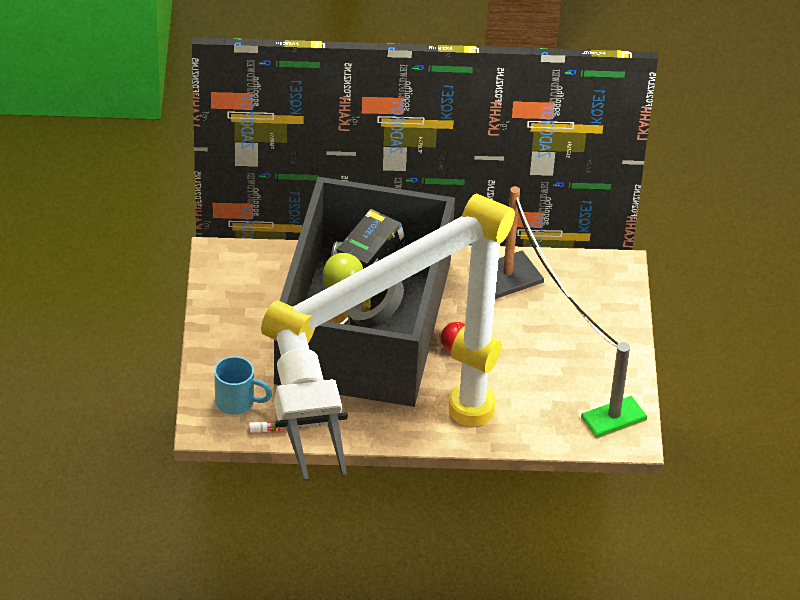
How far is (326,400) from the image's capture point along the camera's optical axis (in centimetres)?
443.1

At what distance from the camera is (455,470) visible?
5828mm

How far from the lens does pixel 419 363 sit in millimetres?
4893

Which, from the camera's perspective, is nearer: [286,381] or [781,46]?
[286,381]

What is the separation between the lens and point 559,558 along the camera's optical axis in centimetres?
566.7

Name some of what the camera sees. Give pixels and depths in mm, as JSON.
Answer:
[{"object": "battery", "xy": [263, 427], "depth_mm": 4864}]

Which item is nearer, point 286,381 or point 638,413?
point 286,381

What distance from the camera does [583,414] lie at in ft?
16.127

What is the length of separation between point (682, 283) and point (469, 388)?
1.504 metres

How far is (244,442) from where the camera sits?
4858 mm

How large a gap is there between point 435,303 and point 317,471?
0.902 metres

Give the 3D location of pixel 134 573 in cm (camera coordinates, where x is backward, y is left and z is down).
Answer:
(-559.8, 54.3, 55.9)

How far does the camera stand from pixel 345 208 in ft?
16.832

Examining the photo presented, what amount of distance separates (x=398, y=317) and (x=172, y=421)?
3.193 feet

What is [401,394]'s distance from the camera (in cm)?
491.6

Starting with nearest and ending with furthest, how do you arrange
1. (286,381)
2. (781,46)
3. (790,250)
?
(286,381) < (790,250) < (781,46)

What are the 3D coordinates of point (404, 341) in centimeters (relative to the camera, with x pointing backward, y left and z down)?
(-481.9, -0.8, 7.3)

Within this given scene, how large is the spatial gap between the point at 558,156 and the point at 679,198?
110.5 centimetres
